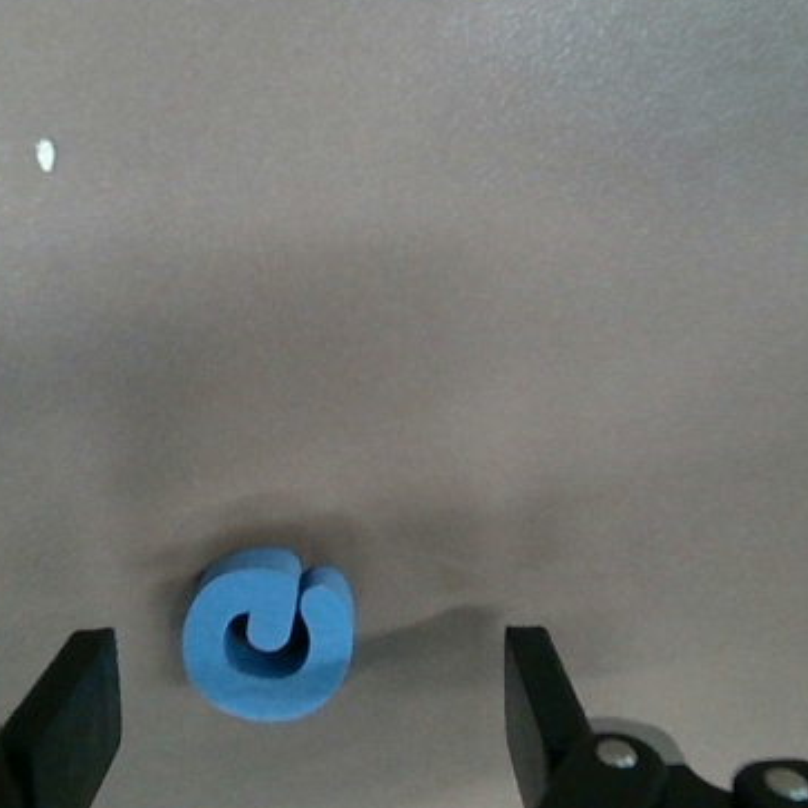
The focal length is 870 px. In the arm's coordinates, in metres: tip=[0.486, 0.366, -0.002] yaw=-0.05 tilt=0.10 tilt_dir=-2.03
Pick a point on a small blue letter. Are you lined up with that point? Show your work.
Small blue letter: at (266, 637)
Where the gripper would land: (310, 659)
Gap right in the image: about -0.007 m
Gap up in the image: about 0.007 m
Image right, in the arm's axes = (cos(yaw), sin(yaw)) = (cos(-0.05), sin(-0.05)) = (0.999, -0.050)
Image up, in the arm's axes = (-sin(yaw), cos(yaw)) = (0.050, 0.999)
Move = gap right * image right + gap up * image up = -0.007 * (0.999, -0.050) + 0.007 * (0.050, 0.999) = (-0.007, 0.007) m
Target = tip + move = (0.486, 0.366) + (-0.007, 0.007) = (0.479, 0.373) m
Distance to move = sqrt((-0.007)^2 + 0.007^2) = 0.010 m
Lined up (within 0.02 m)? 0.010 < 0.02, so yes
